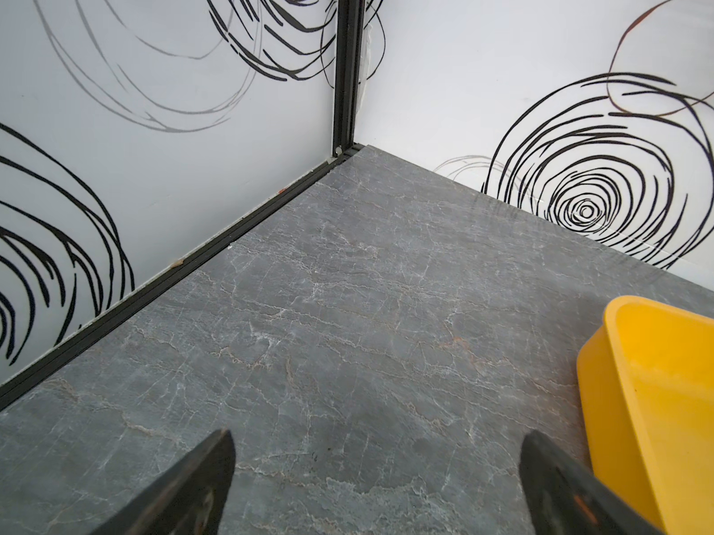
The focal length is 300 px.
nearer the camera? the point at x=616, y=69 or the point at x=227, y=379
The point at x=227, y=379, by the look of it.

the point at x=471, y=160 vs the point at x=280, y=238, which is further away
The point at x=471, y=160, I'd say.

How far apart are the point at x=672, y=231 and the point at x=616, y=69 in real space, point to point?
Roughly 23.7 centimeters in a straight line.

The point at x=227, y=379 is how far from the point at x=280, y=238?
Just about 16.2 centimeters.

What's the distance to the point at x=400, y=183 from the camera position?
Approximately 47.2 centimeters.

